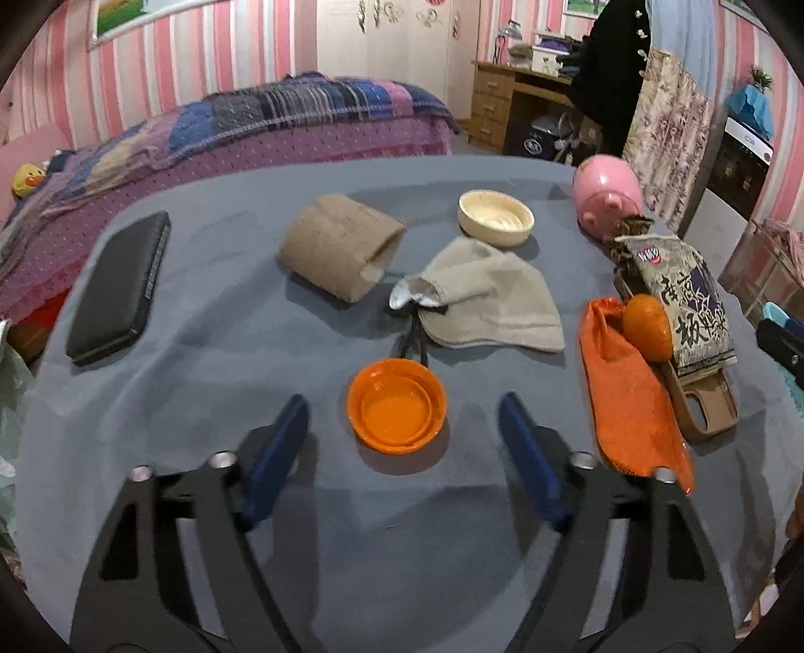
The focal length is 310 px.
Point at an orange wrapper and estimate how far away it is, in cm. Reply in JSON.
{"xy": [628, 402], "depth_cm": 12.7}
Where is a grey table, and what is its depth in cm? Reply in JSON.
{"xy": [201, 352], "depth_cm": 14.2}
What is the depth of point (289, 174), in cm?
28.4
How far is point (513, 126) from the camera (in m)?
1.835
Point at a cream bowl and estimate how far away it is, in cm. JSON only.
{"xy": [495, 216], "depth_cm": 23.7}
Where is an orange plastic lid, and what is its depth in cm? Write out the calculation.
Location: (397, 407)
Edges: (349, 422), (443, 389)
Size in the image = √((443 − 349)² + (422 − 389)²) = 100 px
Actual size ≈ 4.1 cm
Distance = focal length × actual size ÷ size in the image = 310 × 4.1 ÷ 100 = 12.7 cm
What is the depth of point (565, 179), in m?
0.322
